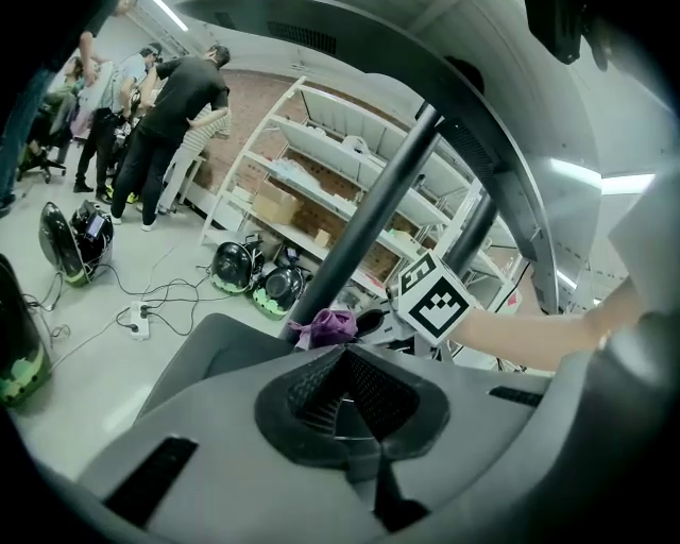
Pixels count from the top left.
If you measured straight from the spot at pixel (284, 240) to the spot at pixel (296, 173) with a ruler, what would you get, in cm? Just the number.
73.1
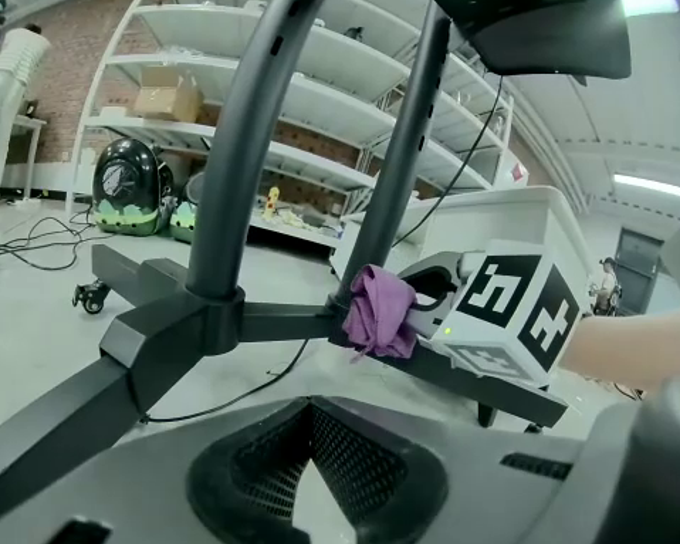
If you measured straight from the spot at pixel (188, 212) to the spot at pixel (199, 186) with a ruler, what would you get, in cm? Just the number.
12.4
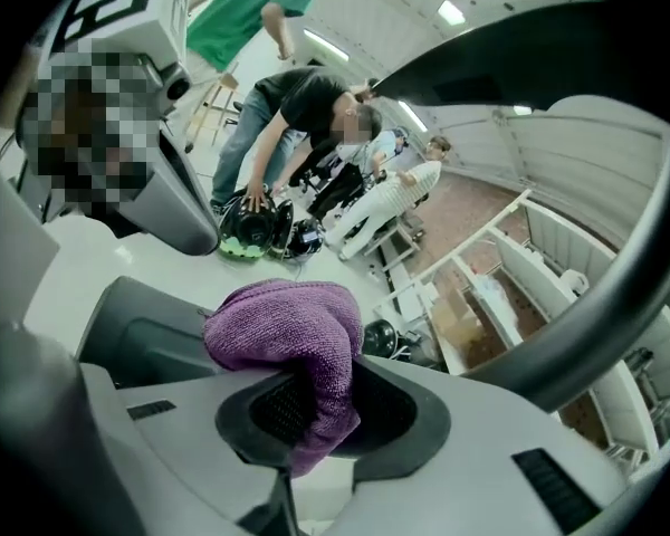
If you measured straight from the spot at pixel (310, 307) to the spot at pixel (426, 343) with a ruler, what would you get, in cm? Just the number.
148.7
